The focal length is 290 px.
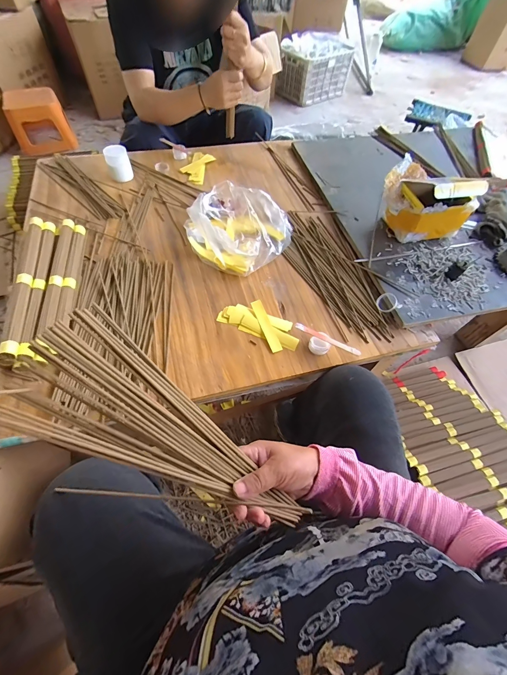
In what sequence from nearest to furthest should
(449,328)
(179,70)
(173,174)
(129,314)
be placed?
1. (129,314)
2. (173,174)
3. (179,70)
4. (449,328)

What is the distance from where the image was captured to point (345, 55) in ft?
6.51

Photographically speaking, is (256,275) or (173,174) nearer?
(256,275)

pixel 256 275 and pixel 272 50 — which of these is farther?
pixel 272 50

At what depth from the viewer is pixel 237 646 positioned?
0.20 meters

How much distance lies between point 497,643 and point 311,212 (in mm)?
750

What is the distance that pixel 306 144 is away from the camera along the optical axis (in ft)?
2.88

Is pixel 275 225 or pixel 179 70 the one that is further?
pixel 179 70

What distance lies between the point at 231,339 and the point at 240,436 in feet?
1.43

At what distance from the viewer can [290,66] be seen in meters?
1.92

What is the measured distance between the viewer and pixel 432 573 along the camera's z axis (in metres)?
0.22

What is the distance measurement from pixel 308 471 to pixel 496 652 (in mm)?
190

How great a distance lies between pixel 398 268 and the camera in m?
0.63

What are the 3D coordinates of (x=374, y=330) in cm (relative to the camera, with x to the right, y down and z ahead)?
(23.1, -1.4, 55.9)

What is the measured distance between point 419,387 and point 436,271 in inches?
16.92

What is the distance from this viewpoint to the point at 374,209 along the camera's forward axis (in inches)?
28.63

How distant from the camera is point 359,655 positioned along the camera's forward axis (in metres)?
0.17

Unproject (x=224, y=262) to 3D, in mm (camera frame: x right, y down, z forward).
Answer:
(-58, -150, 585)

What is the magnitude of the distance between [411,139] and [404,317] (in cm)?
89.1

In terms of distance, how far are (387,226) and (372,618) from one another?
0.70 meters

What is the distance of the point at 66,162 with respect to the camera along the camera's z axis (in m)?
0.77

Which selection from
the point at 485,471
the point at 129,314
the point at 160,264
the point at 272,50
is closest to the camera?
the point at 129,314

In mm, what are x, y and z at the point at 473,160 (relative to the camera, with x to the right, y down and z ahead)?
(665, -537, 884)
